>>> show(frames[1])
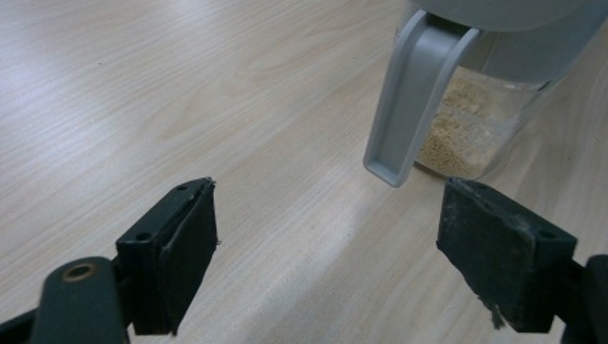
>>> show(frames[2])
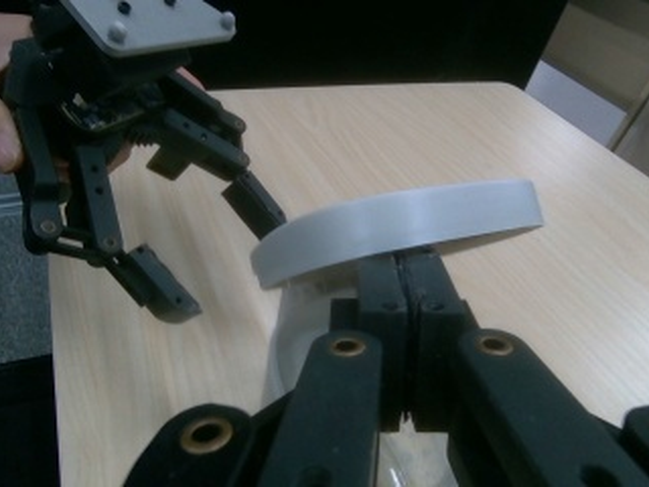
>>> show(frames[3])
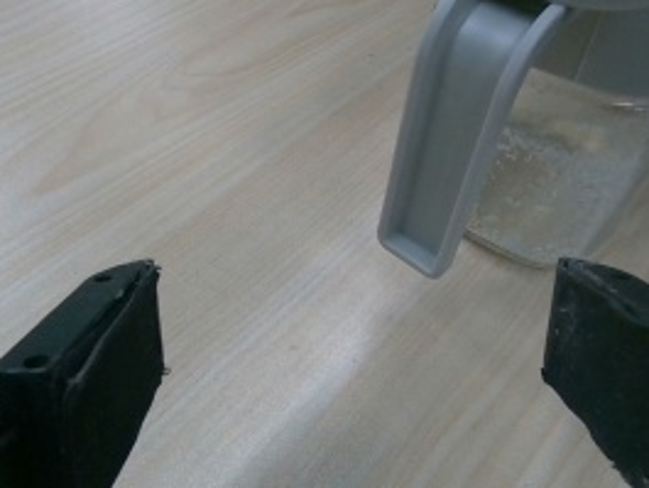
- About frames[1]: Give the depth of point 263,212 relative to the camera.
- about 0.164 metres
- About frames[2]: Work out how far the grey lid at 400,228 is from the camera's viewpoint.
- about 0.097 metres
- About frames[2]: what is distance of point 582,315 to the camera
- about 0.312 metres
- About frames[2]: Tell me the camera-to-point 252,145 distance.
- about 0.410 metres
